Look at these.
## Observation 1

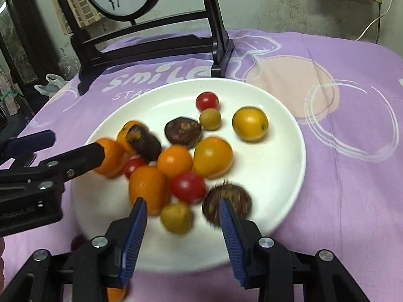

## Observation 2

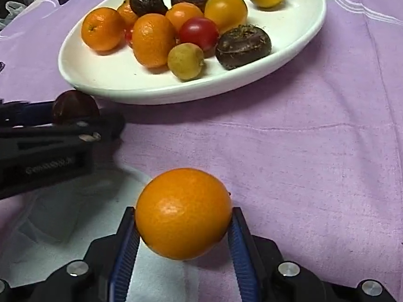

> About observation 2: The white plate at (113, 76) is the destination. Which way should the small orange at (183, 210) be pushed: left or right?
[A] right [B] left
B
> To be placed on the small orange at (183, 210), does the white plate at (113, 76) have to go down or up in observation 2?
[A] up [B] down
B
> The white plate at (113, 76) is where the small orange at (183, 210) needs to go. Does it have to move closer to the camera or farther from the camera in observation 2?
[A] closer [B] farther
B
